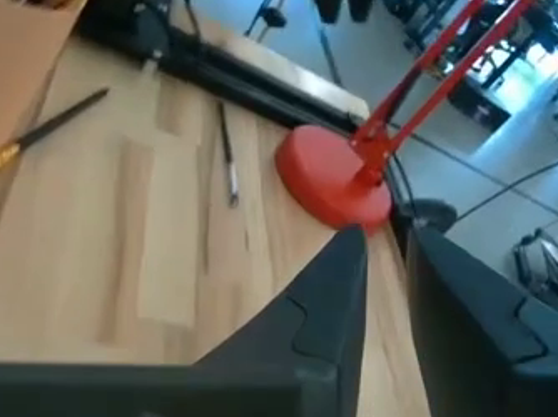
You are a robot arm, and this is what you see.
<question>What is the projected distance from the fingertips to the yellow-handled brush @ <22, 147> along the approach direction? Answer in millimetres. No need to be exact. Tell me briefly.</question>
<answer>The yellow-handled brush @ <22, 147>: 278 millimeters.</answer>
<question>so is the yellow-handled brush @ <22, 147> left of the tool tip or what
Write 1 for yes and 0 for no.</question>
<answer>1</answer>
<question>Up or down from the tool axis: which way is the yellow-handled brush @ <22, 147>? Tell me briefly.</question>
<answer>You'd move down.</answer>
